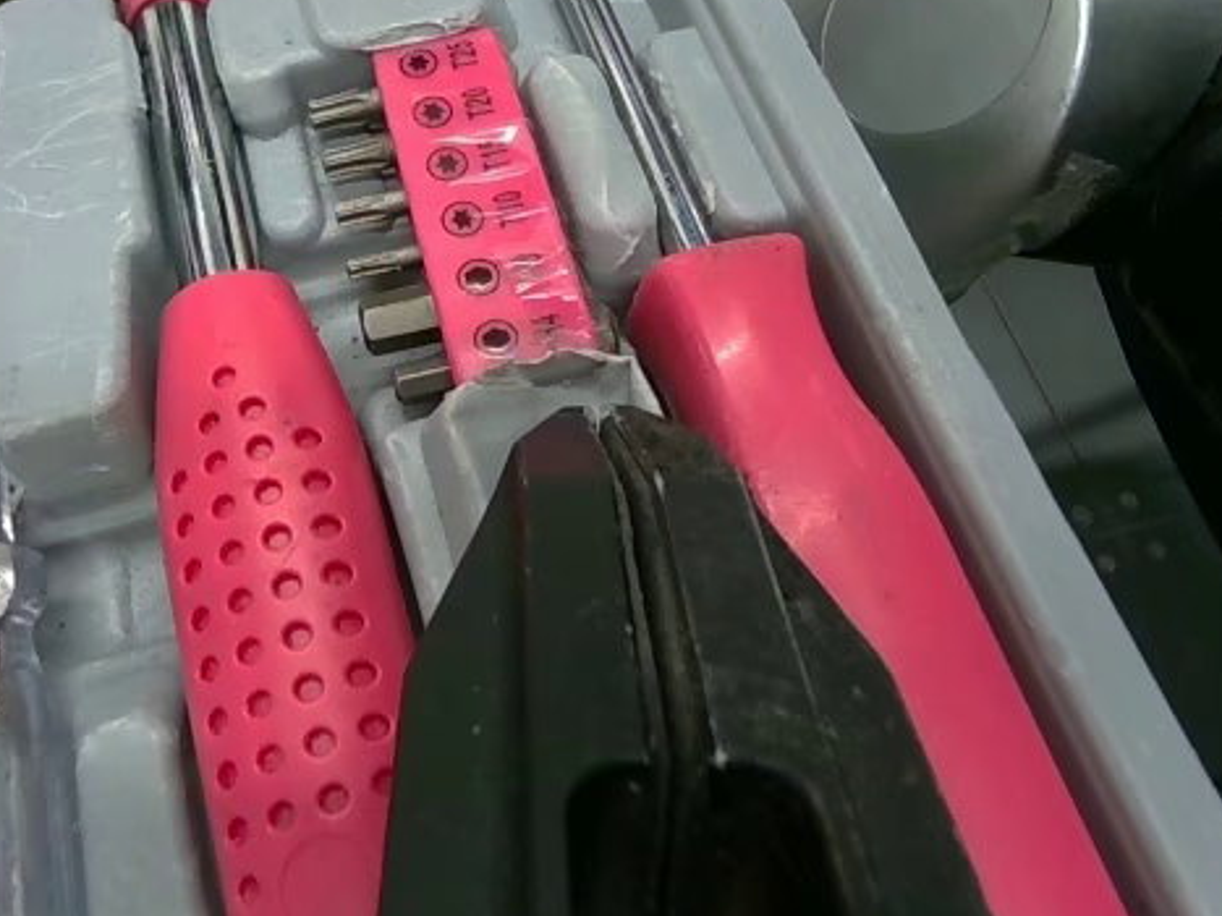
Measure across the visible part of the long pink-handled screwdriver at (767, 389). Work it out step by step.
Physical size ~ 1.5 cm
Opposite edges: (694, 426), (832, 357)
Size in the image = sqrt((832 - 694)**2 + (426 - 357)**2) = 154 px
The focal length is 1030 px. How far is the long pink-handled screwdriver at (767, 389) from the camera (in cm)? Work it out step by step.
Depth = focal length * physical size / size in the image = 1030 * 1.5 / 154 = 10.0 cm
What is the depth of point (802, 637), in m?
0.064
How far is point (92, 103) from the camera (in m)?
0.118
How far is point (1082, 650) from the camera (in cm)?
9.1
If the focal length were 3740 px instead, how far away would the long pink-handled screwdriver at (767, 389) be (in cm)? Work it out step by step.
Depth = focal length * physical size / size in the image = 3740 * 1.5 / 154 = 36.4 cm
